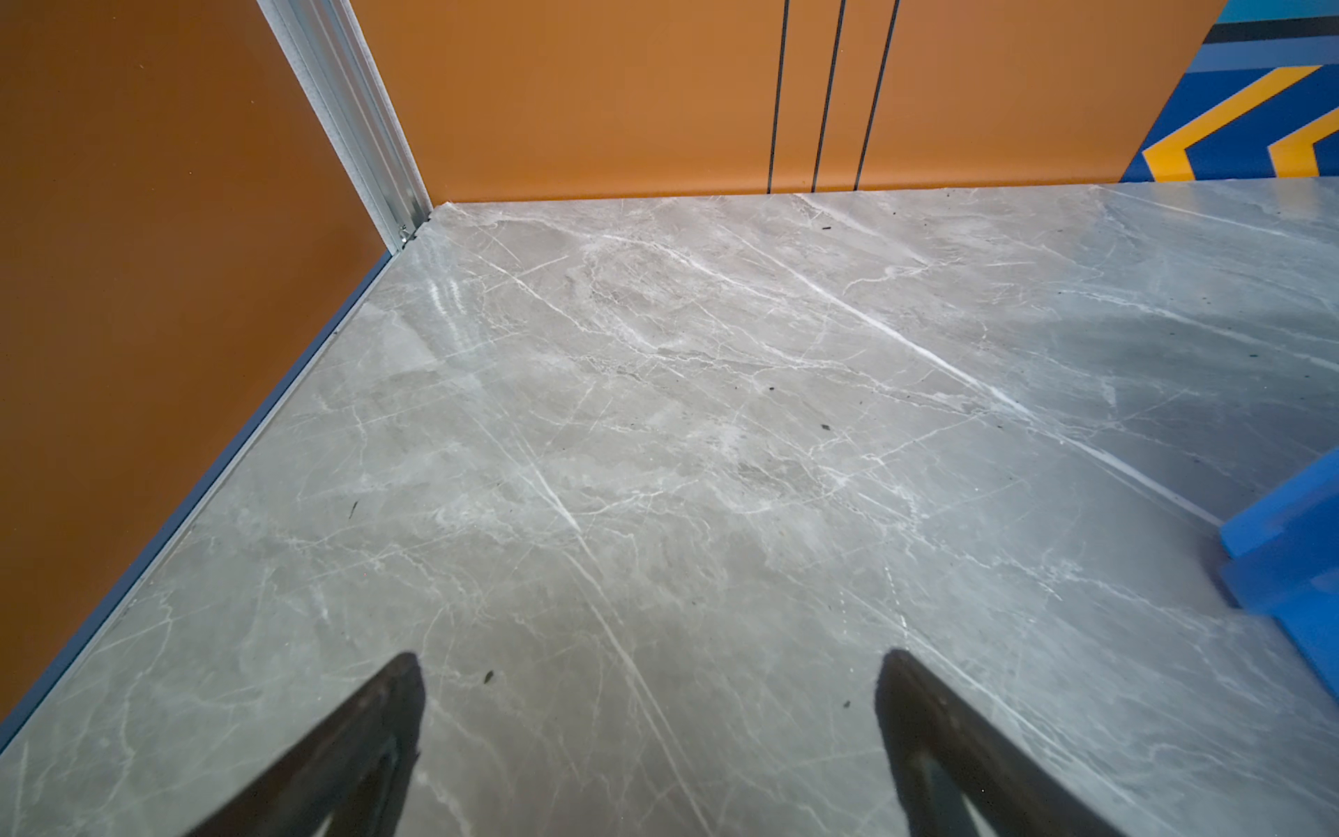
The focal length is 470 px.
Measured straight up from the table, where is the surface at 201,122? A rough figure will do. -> 0.10 metres.
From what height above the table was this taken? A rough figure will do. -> 0.18 metres.
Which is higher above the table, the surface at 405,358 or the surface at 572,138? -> The surface at 572,138.
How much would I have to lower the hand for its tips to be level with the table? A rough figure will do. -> 0.08 metres.
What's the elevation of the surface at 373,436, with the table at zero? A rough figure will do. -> 0.00 metres.
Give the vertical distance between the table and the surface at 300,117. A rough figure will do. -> 0.08 metres.
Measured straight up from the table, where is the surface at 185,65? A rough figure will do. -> 0.13 metres.
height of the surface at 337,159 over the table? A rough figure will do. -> 0.05 metres.
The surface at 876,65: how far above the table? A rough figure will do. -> 0.07 metres.
